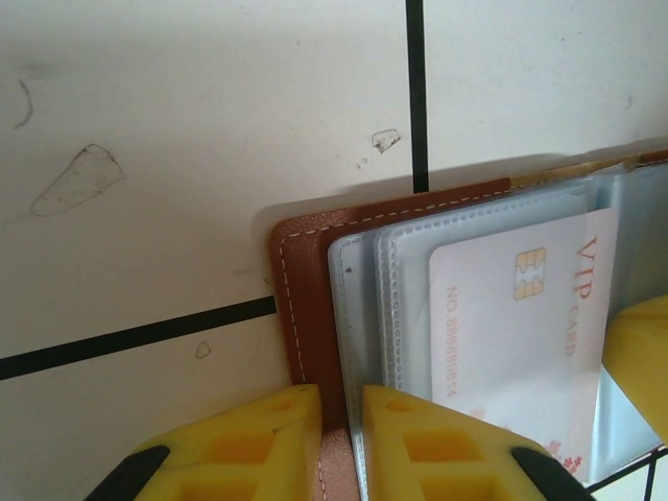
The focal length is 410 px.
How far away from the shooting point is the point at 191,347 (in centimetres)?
8.2

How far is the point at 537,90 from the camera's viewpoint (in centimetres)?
9.6

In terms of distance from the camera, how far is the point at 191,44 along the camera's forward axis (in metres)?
0.069

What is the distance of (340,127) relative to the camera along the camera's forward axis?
8.1 centimetres

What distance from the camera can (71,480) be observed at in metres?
0.080

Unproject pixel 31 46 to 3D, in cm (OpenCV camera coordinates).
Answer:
(-4.5, -3.1, 6.1)

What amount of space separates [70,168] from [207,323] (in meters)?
0.036

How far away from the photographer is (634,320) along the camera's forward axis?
0.355 ft

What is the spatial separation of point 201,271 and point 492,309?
0.208 ft

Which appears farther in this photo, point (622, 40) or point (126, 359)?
point (622, 40)

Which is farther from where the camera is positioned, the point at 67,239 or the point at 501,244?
the point at 501,244

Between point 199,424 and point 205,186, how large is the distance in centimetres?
4.2

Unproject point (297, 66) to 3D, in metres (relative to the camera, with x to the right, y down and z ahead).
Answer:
(-0.006, -0.034, 0.076)

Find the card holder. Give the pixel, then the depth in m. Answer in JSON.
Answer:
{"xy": [303, 303], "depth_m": 0.084}

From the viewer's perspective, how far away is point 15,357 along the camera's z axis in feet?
0.232

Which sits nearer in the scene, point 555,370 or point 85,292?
point 85,292

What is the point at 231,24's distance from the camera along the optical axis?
0.070m

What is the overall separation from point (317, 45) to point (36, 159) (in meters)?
0.051
